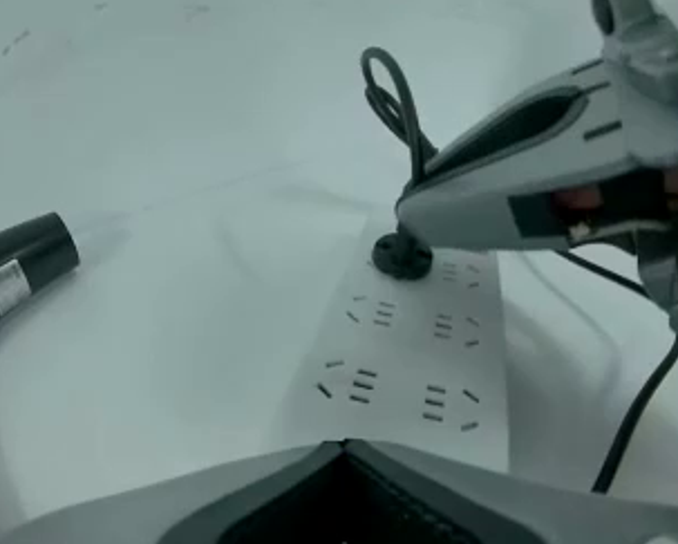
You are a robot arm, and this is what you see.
Q: Is it the case that the surface at column 562, row 90 lies farther from the camera than the plug at column 401, row 254? True or false?
A: false
Q: Which one's further back, the surface at column 509, row 211 or the surface at column 224, row 39?
A: the surface at column 224, row 39
Q: Using depth, how far is the surface at column 314, row 104 from the plug at column 401, row 254, in centimeters? A rough figure will do.
A: 26 cm
Q: Estimate how far from the lens the surface at column 215, row 240 is. [centimeters] A rough figure will do.
A: 26 cm
Q: distance from camera to the surface at column 520, row 509, in centimeters? A rough figure will do.
A: 6 cm
Q: Straight-line distance, the surface at column 215, row 240 to the surface at column 79, row 314, in centimeters? A rough figure will do.
A: 11 cm
Q: How far from the camera would you say the surface at column 79, row 314 is, in centimeters? A rough figure will do.
A: 20 cm
